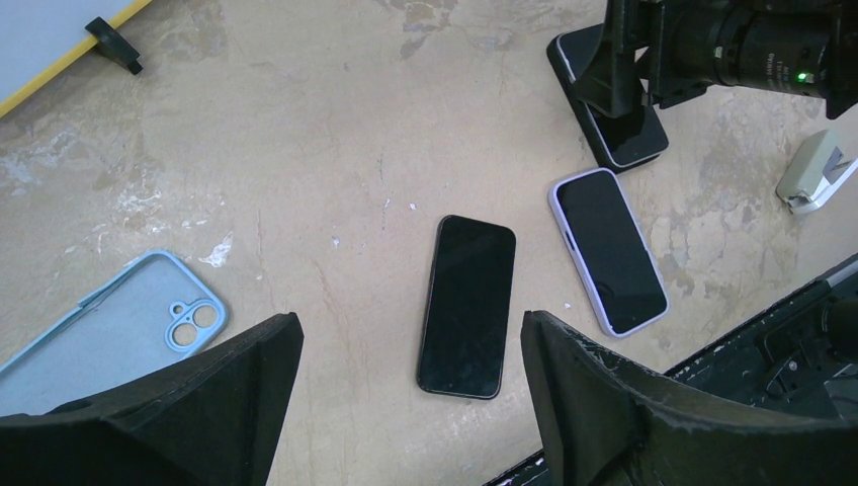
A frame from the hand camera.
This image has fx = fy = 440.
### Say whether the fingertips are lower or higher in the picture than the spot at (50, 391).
Higher.

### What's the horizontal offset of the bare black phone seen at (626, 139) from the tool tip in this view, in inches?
7.7 inches right.

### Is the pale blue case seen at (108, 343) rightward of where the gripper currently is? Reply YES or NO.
NO.

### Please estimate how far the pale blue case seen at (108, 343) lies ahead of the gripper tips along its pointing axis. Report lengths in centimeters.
6.8 centimeters.

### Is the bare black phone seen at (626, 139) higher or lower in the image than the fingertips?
Higher.

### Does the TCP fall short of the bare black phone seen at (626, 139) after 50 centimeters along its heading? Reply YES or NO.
NO.

